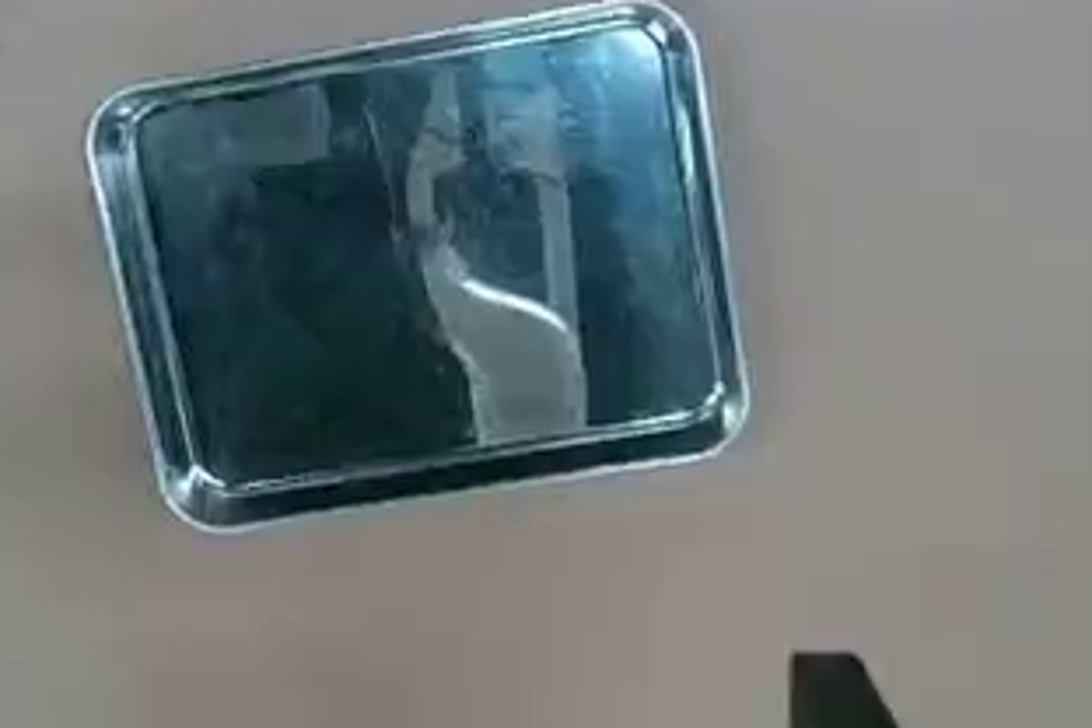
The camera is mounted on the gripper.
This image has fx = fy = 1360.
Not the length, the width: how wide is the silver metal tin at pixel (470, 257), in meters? 0.266m
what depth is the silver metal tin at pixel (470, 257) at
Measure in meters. 0.598m
